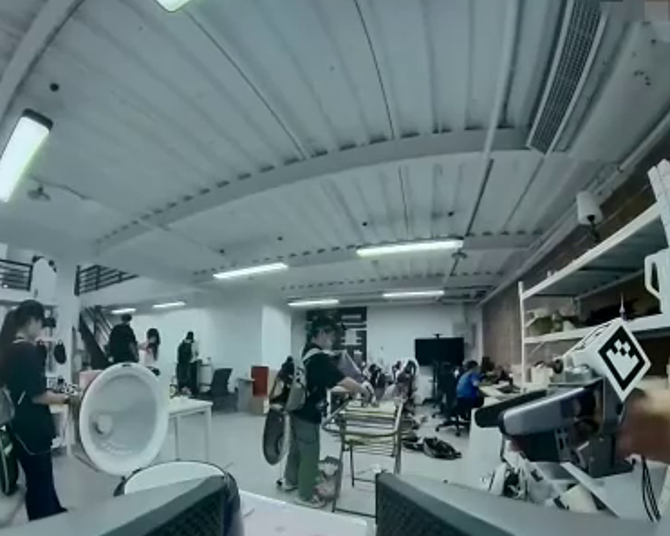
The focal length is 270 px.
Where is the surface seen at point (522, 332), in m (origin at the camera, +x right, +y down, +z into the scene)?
(1.925, 0.553, 2.516)

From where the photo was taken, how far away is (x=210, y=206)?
265.9 centimetres

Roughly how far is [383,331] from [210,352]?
323.0 centimetres

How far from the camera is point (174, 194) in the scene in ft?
8.68

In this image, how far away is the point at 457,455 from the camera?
280.9 cm

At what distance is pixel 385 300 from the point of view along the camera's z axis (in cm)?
501.7

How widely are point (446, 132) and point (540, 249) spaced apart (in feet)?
7.75

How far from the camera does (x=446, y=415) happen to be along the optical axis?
13.289 feet

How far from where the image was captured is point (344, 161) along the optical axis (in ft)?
7.56

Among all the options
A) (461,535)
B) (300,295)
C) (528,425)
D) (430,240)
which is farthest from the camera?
(300,295)

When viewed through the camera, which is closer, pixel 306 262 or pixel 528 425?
pixel 528 425

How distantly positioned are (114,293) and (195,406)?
328.0cm

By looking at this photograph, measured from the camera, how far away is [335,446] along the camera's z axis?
3.07 m

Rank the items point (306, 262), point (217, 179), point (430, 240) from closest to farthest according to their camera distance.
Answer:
point (217, 179) → point (430, 240) → point (306, 262)

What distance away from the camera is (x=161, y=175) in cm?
234.2

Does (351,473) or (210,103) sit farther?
(351,473)

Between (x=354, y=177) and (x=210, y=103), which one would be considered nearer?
(x=210, y=103)

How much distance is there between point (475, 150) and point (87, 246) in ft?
15.58

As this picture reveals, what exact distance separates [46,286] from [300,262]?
3.71m

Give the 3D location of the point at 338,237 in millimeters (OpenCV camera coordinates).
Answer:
(53, -440, 4018)

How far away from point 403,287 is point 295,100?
378.7 centimetres

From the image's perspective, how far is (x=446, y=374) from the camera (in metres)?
4.30

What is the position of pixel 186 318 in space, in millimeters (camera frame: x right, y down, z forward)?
(-2713, 831, 4522)
